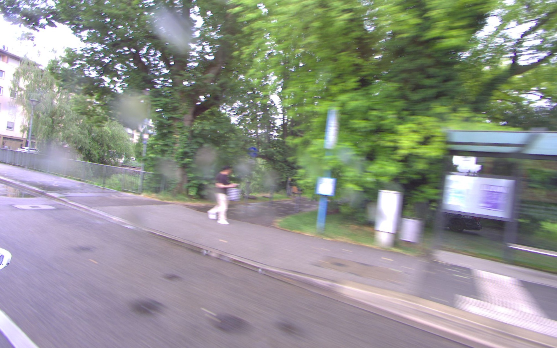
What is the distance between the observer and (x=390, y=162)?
8.32 meters

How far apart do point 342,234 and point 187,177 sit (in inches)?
303

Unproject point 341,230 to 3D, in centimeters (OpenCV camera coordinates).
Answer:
(174, 135, 817)

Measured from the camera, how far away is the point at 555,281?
5.69 metres

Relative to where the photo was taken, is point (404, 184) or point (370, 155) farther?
point (370, 155)

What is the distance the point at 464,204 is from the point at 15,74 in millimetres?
64868

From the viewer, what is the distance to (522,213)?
7.94m

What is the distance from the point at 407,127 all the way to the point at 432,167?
1266mm

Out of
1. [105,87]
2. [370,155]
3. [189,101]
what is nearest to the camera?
[370,155]

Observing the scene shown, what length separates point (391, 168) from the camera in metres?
7.20

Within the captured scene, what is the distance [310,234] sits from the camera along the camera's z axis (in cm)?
791

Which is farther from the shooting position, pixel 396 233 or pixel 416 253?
pixel 396 233

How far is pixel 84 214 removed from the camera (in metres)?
7.60

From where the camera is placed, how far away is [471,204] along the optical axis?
724cm

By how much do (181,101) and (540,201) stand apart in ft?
42.5

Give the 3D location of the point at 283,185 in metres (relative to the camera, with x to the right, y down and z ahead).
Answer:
(0.44, 0.33, 30.38)

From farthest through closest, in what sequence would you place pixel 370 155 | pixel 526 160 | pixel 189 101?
pixel 189 101, pixel 370 155, pixel 526 160

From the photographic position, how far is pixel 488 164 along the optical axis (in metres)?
8.67

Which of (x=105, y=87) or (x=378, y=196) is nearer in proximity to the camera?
(x=378, y=196)

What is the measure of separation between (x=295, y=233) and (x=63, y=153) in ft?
196

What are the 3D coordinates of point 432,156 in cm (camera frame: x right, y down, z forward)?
(433, -70, 814)

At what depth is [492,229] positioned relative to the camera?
9.98 m

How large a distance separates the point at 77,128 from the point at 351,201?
52.3 metres
